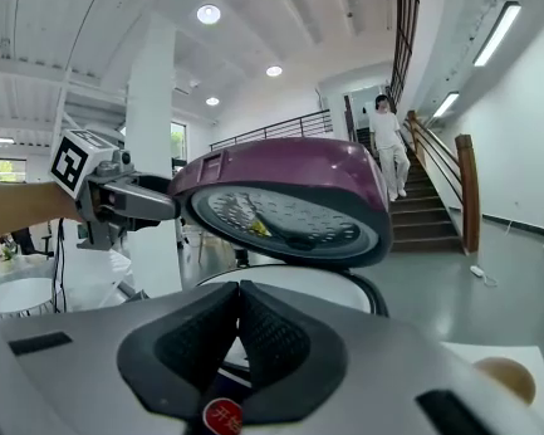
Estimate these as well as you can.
estimated depth of the spot at pixel (76, 155)	0.14 m
the spot at pixel (107, 279) camera depth	0.98 m
the spot at pixel (170, 34) range from camera	0.96 m
point-to-point distance the spot at pixel (170, 34)–the spot at pixel (196, 73)	6.25 m
distance from camera to the spot at pixel (318, 93)	6.15 m
range to the spot at pixel (326, 20)	4.21 m
larger camera distance the spot at pixel (241, 118) or the spot at pixel (196, 73)	the spot at pixel (241, 118)
the spot at pixel (76, 155) / the spot at pixel (318, 93) distance	7.76 m
